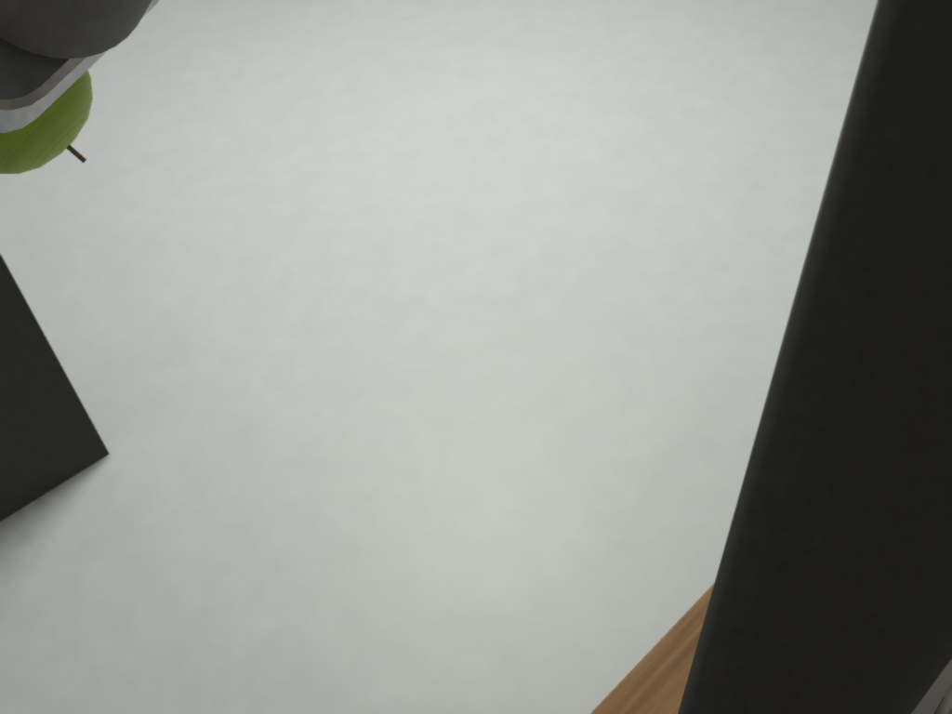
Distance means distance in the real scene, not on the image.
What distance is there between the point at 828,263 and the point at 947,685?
0.48 metres

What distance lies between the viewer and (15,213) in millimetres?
2001

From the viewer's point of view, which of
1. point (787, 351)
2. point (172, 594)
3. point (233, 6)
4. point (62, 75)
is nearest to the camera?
point (787, 351)

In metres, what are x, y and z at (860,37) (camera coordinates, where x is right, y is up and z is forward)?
(1.042, 0.865, 2.410)

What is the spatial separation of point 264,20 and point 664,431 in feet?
6.07

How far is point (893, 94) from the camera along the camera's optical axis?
127mm

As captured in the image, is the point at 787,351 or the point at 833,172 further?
the point at 787,351

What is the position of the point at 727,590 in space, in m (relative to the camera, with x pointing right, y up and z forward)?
(0.065, -0.061, 0.232)

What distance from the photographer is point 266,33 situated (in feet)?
8.43

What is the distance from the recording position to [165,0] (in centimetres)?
275.2

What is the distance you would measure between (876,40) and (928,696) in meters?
0.51

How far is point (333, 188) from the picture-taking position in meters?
2.02

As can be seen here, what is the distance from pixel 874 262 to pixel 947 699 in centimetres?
43.2

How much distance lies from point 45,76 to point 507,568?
1.13 m

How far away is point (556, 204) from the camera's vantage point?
194.2cm

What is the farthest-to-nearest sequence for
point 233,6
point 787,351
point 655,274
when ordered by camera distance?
point 233,6 > point 655,274 > point 787,351

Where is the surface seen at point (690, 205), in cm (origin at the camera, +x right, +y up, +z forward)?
(46.3, 32.6, 192.1)

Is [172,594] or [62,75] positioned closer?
[62,75]

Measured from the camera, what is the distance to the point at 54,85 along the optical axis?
290 mm

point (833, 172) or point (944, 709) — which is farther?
point (944, 709)

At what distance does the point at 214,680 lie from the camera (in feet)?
4.00

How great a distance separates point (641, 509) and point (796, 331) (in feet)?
4.11

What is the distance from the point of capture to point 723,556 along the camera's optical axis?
24.2 centimetres
